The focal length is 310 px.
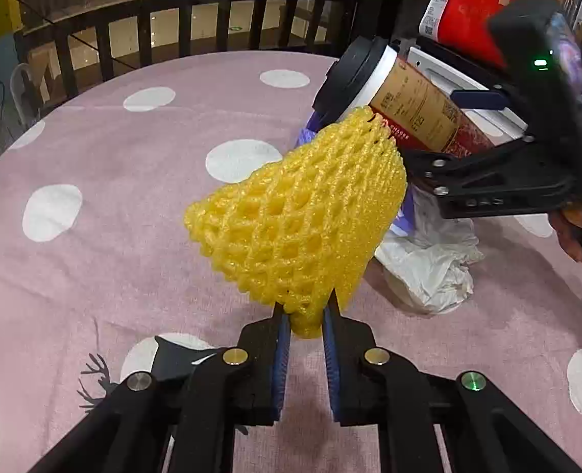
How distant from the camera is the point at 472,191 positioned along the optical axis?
0.494ft

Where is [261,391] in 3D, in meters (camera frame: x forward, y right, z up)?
(0.069, -0.008, -0.037)

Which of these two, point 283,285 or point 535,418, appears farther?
point 535,418

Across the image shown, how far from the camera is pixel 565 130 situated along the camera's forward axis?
0.330ft

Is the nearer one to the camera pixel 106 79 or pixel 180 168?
pixel 180 168

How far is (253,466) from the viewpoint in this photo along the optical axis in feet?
0.428

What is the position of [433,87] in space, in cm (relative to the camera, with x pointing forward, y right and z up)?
(20.0, 10.7, 11.2)

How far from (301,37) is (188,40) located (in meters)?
0.512

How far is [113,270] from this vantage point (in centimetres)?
19.2

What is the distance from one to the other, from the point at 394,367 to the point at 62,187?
0.990 ft

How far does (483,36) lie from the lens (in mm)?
486

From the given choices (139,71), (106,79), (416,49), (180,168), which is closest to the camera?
(180,168)

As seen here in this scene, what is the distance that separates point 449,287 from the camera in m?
0.188

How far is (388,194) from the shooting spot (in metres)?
0.137

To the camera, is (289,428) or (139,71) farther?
(139,71)

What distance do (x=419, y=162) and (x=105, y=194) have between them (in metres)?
0.250

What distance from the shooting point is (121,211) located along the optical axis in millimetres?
225

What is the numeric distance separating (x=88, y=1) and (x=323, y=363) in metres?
1.112

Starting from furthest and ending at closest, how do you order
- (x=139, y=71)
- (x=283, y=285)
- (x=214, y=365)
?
(x=139, y=71), (x=283, y=285), (x=214, y=365)

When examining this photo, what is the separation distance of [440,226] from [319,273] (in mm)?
144

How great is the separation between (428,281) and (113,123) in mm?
352

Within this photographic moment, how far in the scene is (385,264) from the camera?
187 mm

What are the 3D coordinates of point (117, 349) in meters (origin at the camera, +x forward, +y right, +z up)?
(0.160, -0.105, -0.069)
